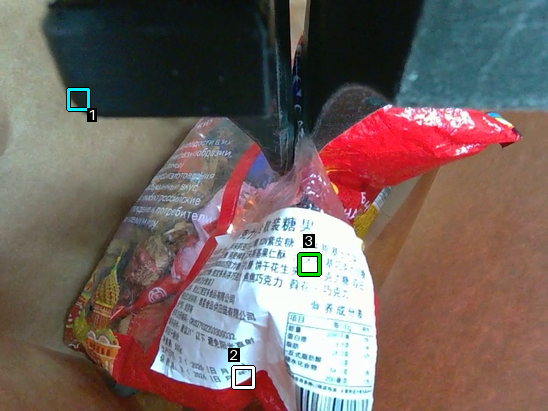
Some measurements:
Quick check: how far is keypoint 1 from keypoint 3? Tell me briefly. About 7.6 centimetres.
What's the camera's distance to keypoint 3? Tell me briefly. 9.8 centimetres or so.
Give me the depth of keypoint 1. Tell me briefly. The camera is 3.4 centimetres from keypoint 1.
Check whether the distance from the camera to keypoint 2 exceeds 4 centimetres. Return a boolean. true
